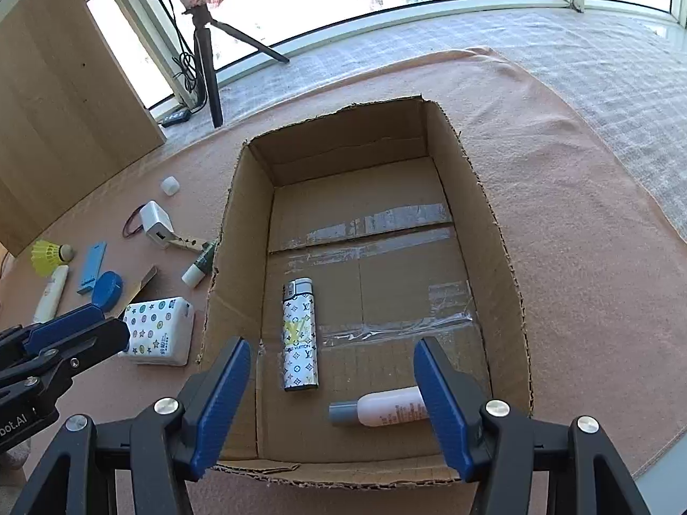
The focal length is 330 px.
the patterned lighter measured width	1 inch
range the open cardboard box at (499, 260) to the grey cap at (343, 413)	5 inches
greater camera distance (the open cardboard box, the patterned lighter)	the patterned lighter
